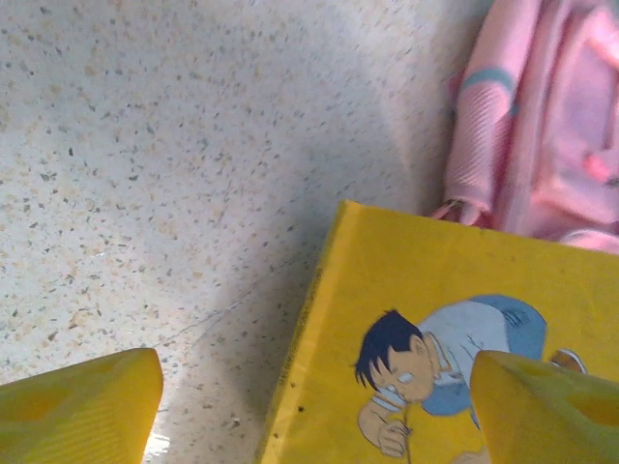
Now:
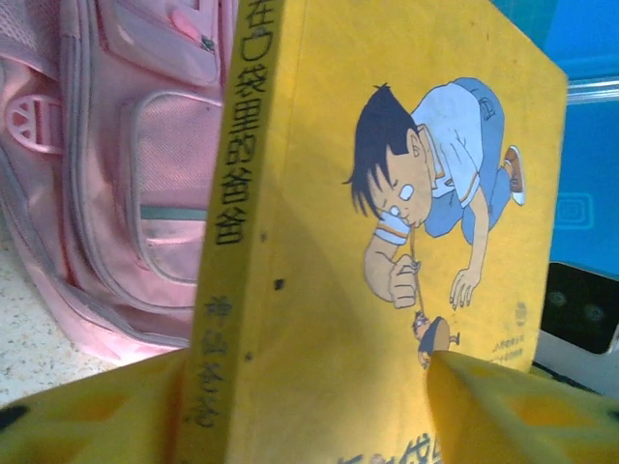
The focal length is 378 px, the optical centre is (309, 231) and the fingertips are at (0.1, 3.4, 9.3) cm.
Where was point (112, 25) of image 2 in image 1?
[548, 175]
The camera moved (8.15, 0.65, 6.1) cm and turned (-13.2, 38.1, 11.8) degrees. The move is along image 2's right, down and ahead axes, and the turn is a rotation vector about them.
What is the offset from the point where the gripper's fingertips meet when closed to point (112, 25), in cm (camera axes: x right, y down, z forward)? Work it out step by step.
Same point in image 1: (548, 175)
Lens distortion: small
With the camera's turn undone = (548, 175) rotated by (13.2, -38.1, -11.8) degrees = (253, 75)
Parallax in x = 253 - 112 = 141 px
Pixels from centre = 253 - 309 = -56 px
Depth = (focal length * move right - pixels from centre * move ahead) / parallax = (378 * 8.15 - (-56) * 6.1) / 141 = (3080.7 - (-341.6)) / 141 = 3422.3 / 141 = 24.3 cm
Right of the camera ≈ -12.8 cm
Down from the camera ≈ -13.4 cm
Offset = (right, down, depth) - fingertips = (-12.8, -13.4, 24.3) - (0.1, 3.4, 9.3) = (-12.9, -16.8, 15.0) cm
Between the fingers? no
